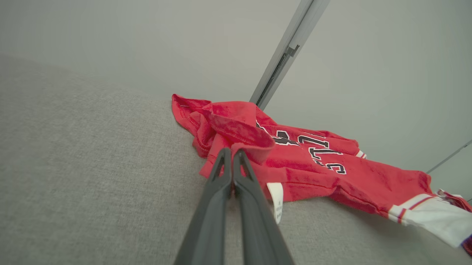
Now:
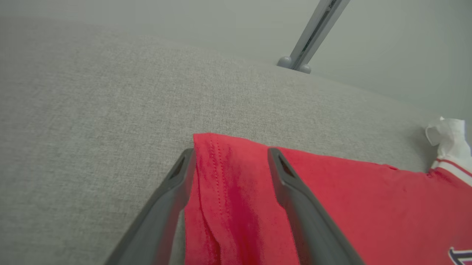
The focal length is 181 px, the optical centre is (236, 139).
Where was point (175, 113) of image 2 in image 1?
[123, 143]
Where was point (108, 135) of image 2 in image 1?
[53, 157]
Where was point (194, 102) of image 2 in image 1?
[142, 136]
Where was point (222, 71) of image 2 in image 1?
[174, 115]
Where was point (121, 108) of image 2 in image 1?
[72, 136]
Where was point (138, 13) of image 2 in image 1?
[110, 64]
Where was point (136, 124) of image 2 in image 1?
[83, 150]
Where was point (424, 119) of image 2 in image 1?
hidden
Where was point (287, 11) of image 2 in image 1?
[241, 75]
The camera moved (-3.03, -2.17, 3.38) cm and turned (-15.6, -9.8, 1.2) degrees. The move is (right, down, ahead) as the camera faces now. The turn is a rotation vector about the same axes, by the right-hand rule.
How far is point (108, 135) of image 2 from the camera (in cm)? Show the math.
Same point in image 1: (53, 157)
Lens distortion: too large to triangulate
Estimated depth ≈ 13.2 cm
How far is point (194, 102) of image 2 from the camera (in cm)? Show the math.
Same point in image 1: (142, 136)
Lens distortion: small
With the camera's turn undone = (142, 136) rotated by (15.6, 9.8, -1.2) degrees = (175, 89)
Parallax in x = 175 - 194 = -19 px
Pixels from centre = 175 - 236 = -61 px
Depth = (focal length × move right - pixels from centre × move ahead) / parallax = (181 × (-3.03) - (-61) × 3.38) / (-19) = (-548.43 - (-206.18)) / (-19) = -342.25 / (-19) = 18.0 cm
